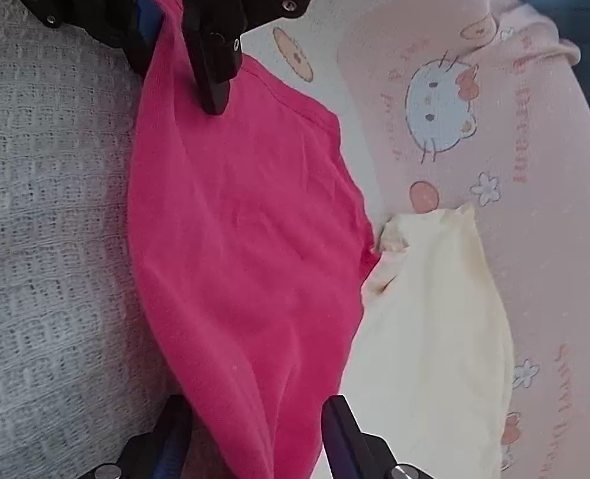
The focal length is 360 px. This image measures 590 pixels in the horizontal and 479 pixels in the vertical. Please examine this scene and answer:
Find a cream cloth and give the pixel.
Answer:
(431, 324)

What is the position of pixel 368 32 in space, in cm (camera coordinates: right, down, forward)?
(9.8, -26.6, 40.4)

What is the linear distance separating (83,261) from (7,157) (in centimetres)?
4.0

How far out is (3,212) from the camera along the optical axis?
74mm

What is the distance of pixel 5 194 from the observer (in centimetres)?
7.5

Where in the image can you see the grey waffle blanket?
(13, 254)

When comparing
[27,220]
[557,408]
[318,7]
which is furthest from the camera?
[557,408]

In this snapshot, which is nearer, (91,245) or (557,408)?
(91,245)

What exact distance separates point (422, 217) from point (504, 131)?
0.705 ft

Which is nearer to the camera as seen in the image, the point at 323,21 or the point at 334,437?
the point at 334,437

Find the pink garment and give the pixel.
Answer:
(243, 254)

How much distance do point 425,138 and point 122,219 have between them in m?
0.50

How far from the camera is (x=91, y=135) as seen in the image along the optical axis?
0.342 feet

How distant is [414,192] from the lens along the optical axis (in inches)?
19.87

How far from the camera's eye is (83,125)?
0.337 ft

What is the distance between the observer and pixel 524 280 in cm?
48.6

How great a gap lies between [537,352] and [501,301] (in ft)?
0.37

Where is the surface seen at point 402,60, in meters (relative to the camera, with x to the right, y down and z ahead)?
(0.156, -0.259, 0.459)

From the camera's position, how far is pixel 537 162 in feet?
1.57

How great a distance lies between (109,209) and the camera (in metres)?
0.11
